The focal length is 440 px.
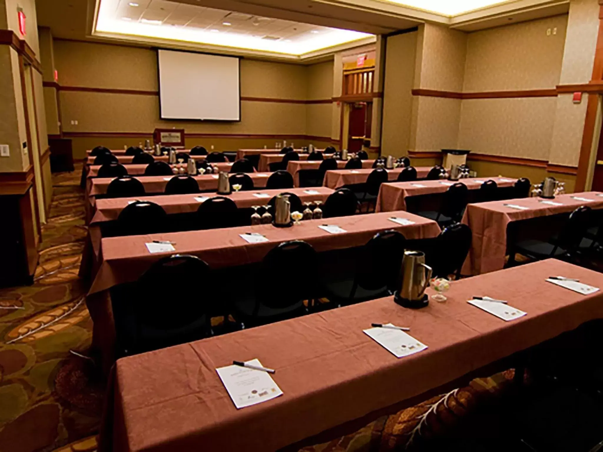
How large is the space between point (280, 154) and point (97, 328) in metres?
8.85

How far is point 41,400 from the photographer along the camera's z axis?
2.62m

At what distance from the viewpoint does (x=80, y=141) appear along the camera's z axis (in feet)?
43.1

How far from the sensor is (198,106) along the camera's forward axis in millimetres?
14500

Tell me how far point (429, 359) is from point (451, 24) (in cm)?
970

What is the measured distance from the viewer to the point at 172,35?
13227 mm

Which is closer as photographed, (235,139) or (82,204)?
(82,204)

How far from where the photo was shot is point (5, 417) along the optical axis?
2477 millimetres

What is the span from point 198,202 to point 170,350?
2968mm

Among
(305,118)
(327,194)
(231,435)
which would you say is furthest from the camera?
(305,118)

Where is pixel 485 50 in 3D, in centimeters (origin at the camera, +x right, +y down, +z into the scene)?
(412, -393, 984)

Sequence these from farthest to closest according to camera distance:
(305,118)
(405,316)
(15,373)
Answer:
(305,118)
(15,373)
(405,316)

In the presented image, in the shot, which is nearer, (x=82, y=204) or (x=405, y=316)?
(x=405, y=316)

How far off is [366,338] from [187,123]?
45.5ft

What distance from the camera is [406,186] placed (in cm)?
604

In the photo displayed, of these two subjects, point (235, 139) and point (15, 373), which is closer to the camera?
point (15, 373)

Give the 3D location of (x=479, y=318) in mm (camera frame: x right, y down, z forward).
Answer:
(843, 439, 2084)

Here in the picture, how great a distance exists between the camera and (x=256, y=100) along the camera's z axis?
1575cm

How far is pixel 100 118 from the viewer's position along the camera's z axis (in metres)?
13.3

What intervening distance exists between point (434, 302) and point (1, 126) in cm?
427

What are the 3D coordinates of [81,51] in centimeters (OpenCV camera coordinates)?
(-640, -509, 1280)

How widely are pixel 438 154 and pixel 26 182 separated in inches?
344

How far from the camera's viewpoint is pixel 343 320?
6.70 feet
